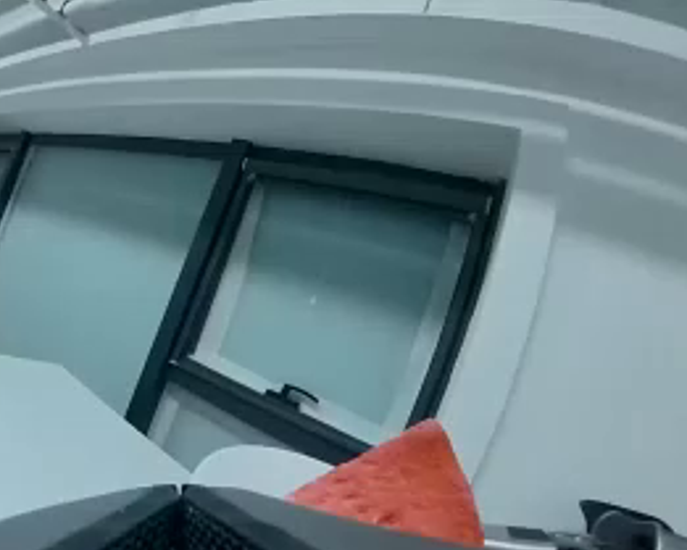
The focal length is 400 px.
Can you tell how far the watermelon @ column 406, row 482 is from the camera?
About 14.1 cm.
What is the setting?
It is an indoor room with pale walls and dark-framed windows.
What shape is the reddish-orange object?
Roughly triangular, like a wedge
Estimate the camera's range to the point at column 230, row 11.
About 111.7 cm.
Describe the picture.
A tilted view looks up at dark-framed windows in a pale wall, with a reddish-orange wedge-like object and dark gripper parts along the bottom.
